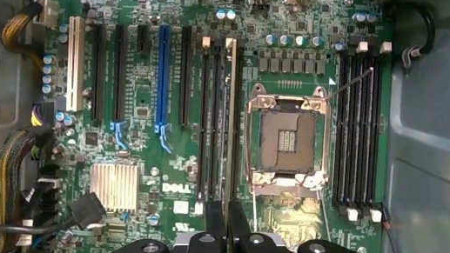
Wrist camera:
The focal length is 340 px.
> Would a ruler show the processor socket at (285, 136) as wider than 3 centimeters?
yep
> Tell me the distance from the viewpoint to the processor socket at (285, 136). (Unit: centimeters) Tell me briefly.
The processor socket at (285, 136) sits 31.5 centimeters from the camera.
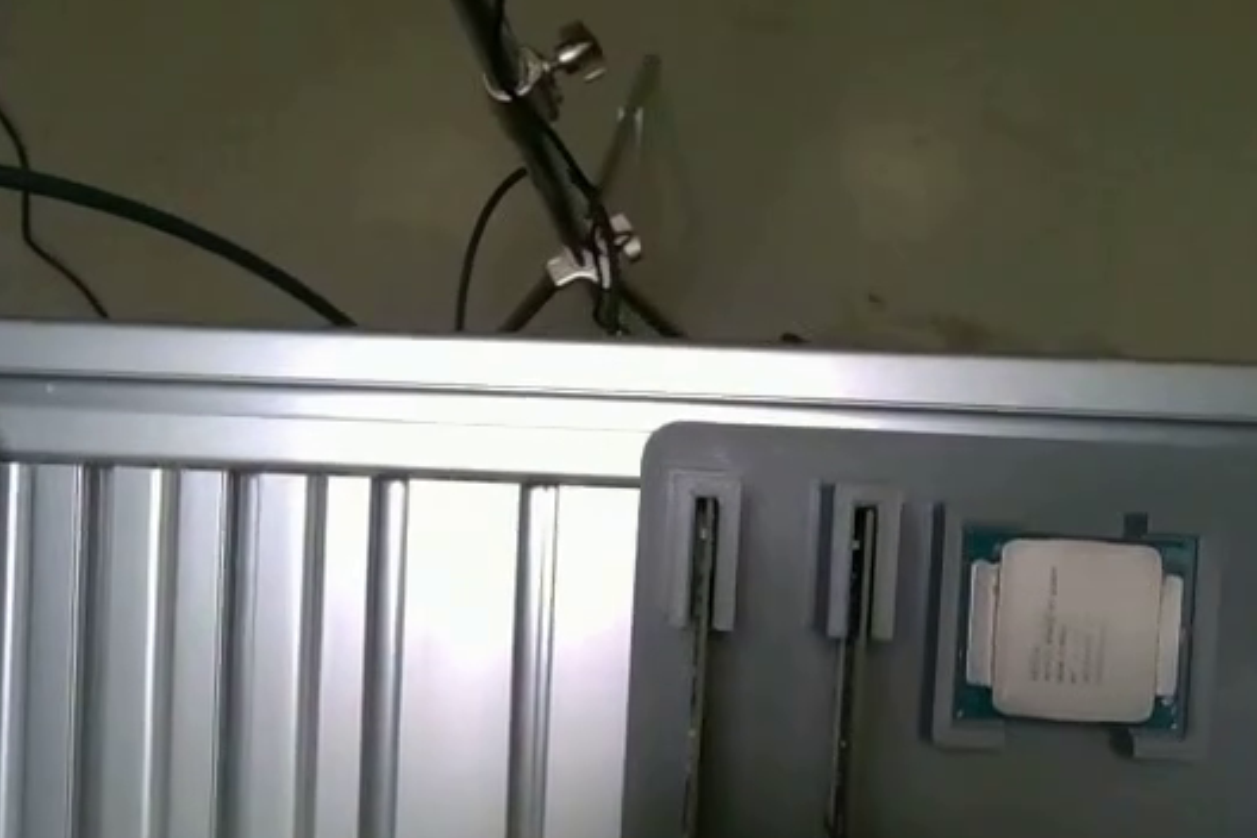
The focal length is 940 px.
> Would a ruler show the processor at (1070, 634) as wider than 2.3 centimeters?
yep
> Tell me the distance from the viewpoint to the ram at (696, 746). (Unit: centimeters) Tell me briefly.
The ram at (696, 746) sits 22.5 centimeters from the camera.
